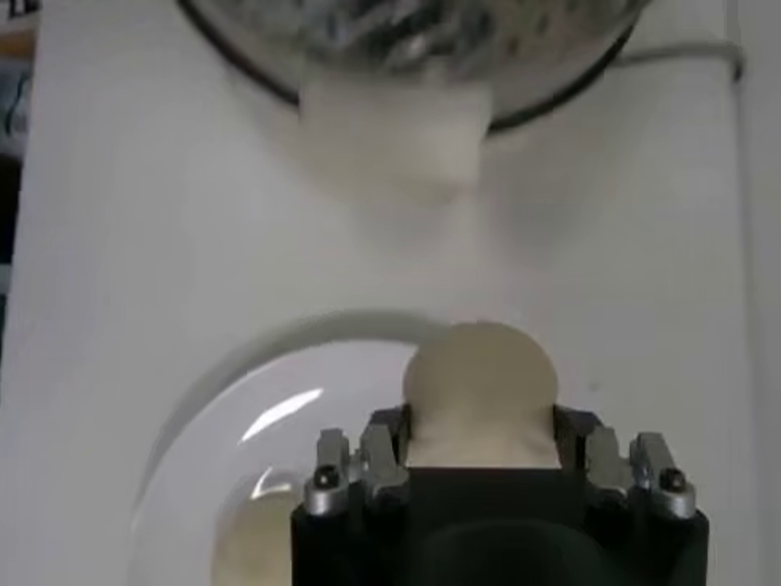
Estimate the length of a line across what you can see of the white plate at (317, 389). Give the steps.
Real size ≈ 9.4 cm
Opposite edges: (210, 401), (295, 489)
Size in pixels = √((295 - 210)² + (489 - 401)²) = 122 px
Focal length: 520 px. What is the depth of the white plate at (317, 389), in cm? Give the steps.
Depth = focal length · real size / size in pixels = 520 · 9.4 / 122 = 40.1 cm
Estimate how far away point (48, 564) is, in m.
0.376
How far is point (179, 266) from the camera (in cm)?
41.6
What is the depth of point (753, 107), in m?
0.463
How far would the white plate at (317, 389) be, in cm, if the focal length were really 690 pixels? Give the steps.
Depth = focal length · real size / size in pixels = 690 · 9.4 / 122 = 53.2 cm
